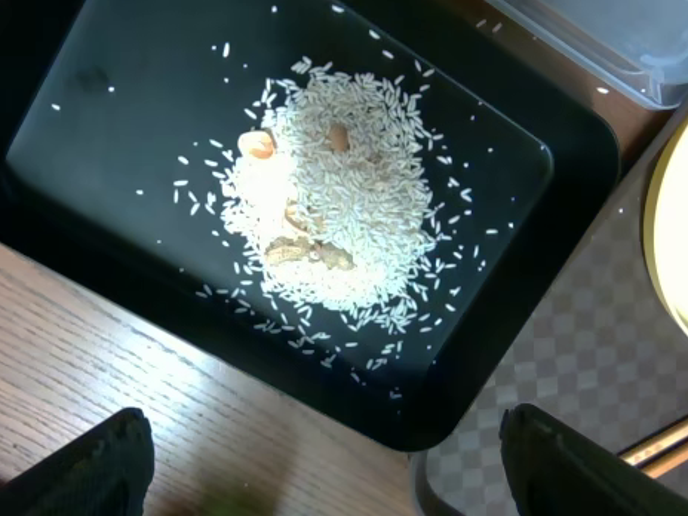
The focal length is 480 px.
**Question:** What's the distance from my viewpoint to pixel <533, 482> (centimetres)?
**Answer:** 8.4 cm

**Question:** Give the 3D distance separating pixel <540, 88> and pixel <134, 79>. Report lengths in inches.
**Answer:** 7.8 in

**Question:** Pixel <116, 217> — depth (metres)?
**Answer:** 0.241 m

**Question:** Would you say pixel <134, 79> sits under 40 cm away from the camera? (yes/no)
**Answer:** Yes

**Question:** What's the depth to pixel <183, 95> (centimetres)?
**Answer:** 23.6 cm

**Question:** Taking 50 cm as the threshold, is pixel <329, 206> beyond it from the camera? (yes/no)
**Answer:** No

